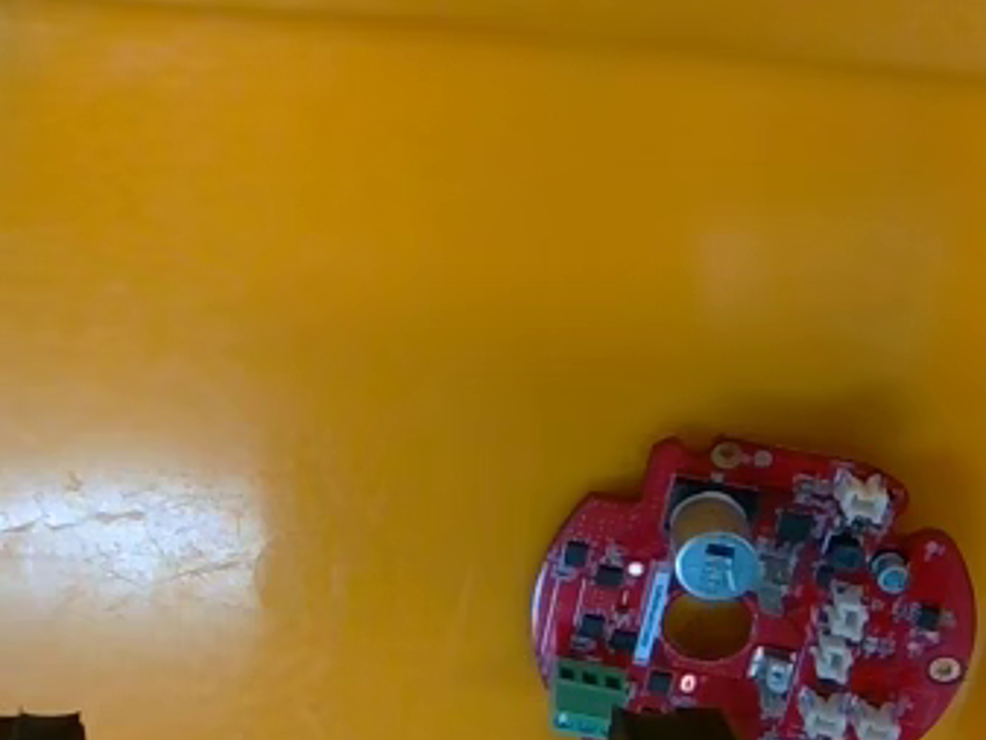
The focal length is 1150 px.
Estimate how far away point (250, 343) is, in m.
0.230
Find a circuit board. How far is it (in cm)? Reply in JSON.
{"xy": [808, 606], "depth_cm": 23.6}
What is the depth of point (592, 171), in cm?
21.6
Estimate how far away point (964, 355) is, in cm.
23.0
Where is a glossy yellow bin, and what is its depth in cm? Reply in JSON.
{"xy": [200, 36], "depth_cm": 20.7}
